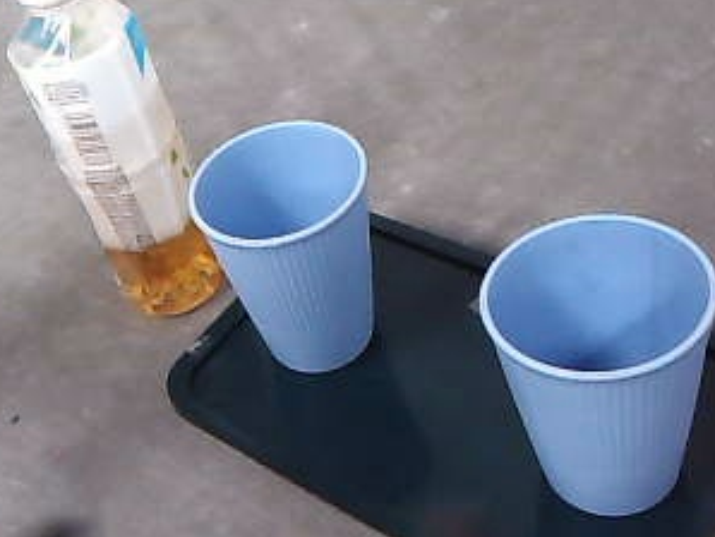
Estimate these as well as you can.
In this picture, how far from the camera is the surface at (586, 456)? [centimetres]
43 centimetres
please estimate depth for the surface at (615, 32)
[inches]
28 inches
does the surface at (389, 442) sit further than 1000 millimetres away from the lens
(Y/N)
N
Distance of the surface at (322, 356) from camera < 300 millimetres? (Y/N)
N
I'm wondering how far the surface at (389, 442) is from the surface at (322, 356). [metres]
0.06 metres
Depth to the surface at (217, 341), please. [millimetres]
574 millimetres
